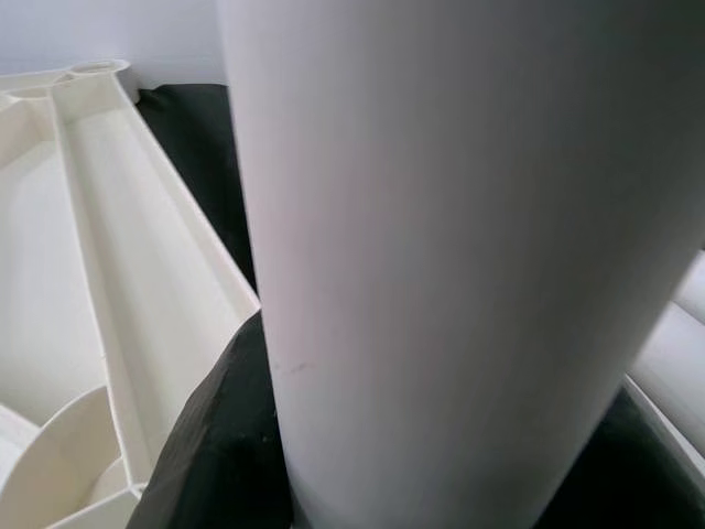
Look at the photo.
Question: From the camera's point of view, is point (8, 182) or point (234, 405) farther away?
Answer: Point (8, 182)

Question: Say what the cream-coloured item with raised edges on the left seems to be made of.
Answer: It seems to be made of moulded plastic.

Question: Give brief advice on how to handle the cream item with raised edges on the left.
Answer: Grip it gently by a raised edge.

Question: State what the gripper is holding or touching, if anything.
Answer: No gripper fingers can be made out for certain, so I can't tell whether it is holding or touching anything.

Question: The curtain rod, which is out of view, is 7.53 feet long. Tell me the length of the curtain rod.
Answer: 7.53 feet

